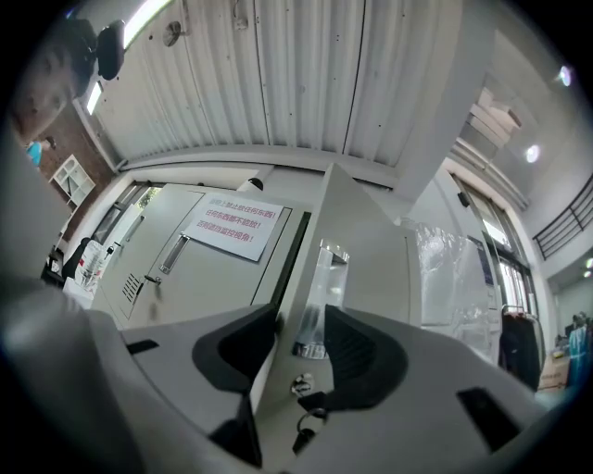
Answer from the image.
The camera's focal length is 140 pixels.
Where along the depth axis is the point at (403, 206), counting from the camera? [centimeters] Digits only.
99.4
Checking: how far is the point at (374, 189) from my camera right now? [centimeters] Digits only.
109.9
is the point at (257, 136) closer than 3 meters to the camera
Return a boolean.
true
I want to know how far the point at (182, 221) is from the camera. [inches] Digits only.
12.9
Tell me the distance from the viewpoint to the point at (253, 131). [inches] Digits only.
46.8
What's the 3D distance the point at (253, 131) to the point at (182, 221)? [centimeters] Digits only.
134.4
